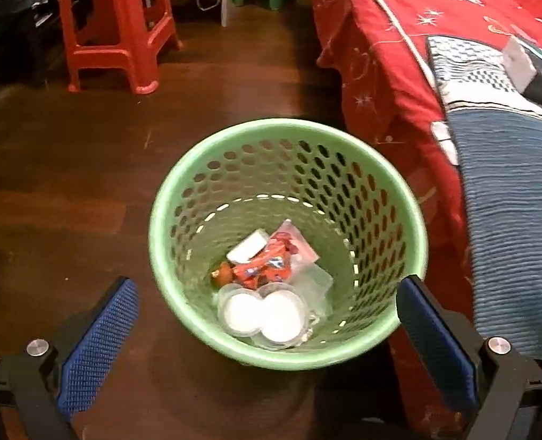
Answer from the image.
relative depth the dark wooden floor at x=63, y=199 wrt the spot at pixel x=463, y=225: 0.495 m
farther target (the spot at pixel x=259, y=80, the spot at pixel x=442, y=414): The spot at pixel x=259, y=80
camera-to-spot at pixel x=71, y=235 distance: 0.700 m
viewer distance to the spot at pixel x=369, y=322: 0.296 m
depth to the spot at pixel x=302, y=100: 1.033 m
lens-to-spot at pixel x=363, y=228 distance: 0.420 m
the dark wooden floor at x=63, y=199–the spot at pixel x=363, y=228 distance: 0.751 m
